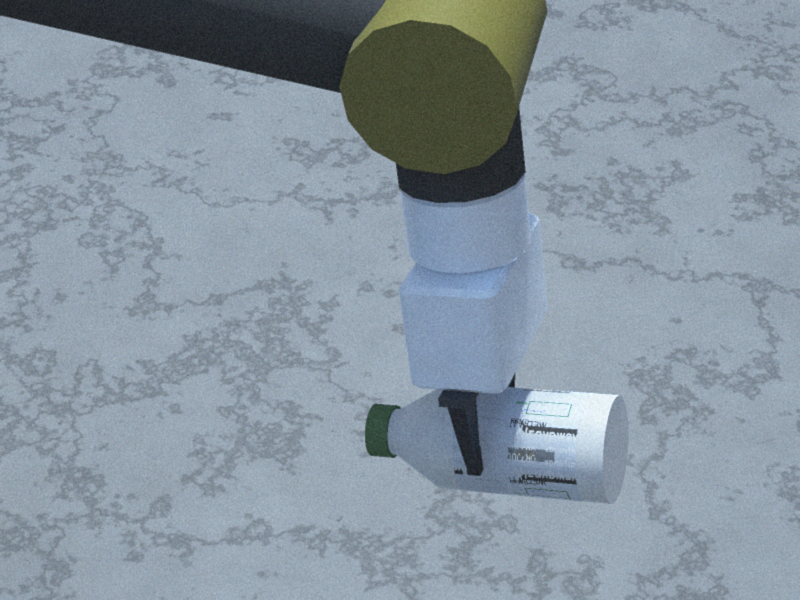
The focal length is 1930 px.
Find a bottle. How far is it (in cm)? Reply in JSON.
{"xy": [514, 443], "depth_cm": 104.5}
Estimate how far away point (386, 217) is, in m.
1.54
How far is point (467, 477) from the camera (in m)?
1.06
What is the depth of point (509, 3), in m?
0.94
